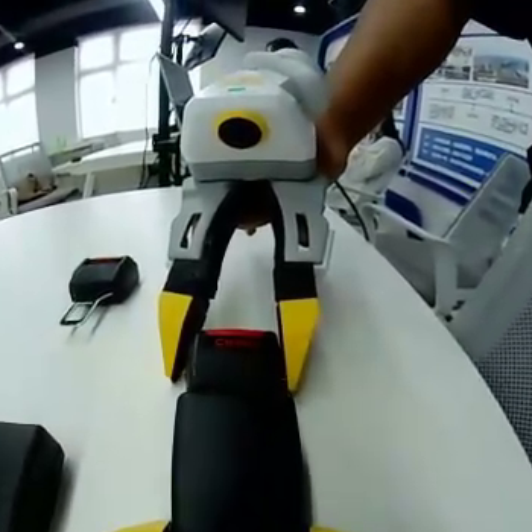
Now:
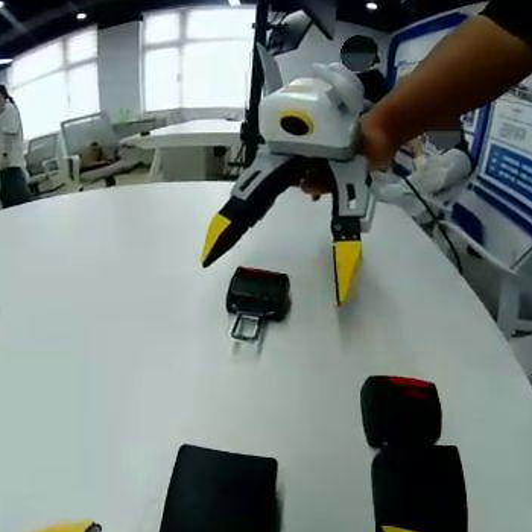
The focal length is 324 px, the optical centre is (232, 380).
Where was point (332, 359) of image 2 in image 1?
hidden
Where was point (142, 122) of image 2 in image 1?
[78, 149]
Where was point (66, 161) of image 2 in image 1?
[5, 196]
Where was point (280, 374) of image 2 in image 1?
[108, 347]
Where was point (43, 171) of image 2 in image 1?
out of view
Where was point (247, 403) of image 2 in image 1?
[68, 378]
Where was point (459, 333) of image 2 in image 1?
[344, 285]
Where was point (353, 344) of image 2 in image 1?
hidden
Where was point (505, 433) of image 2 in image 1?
[403, 380]
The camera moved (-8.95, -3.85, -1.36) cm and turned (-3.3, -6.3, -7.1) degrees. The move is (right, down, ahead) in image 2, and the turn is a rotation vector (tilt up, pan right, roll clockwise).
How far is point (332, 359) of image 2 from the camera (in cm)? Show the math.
In image 1: hidden, so can't triangulate
Estimated depth: about 23.6 cm
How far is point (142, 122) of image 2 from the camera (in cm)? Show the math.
In image 1: (78, 149)
Lens distortion: too large to triangulate
Estimated depth: about 291.8 cm
